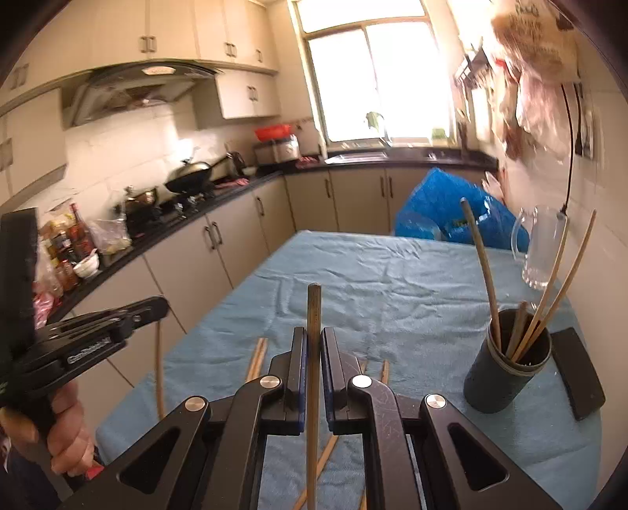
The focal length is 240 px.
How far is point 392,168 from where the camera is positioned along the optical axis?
128.6cm

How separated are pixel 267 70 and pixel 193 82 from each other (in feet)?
2.824

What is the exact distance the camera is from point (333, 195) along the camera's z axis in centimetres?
155.4

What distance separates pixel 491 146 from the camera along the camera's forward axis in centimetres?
99.5

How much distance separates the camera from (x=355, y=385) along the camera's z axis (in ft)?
0.251

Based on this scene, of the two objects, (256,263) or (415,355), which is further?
(256,263)

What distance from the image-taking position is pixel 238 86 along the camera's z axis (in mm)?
1350

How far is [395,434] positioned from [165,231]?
108.6 cm

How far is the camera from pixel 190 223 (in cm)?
101.0

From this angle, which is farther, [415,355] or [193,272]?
[193,272]

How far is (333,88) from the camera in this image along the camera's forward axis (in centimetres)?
165.0

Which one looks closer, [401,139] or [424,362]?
[424,362]

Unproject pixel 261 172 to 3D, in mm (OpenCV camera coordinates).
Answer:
(-359, -743, 1665)

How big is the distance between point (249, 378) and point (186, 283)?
0.889 meters

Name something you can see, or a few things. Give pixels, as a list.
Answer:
- glass mug [544,247]
- holder [504,377]

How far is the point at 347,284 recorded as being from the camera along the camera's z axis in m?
0.448

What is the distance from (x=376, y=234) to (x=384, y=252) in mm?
1109

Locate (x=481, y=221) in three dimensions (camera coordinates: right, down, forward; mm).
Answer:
(445, -129, 498)
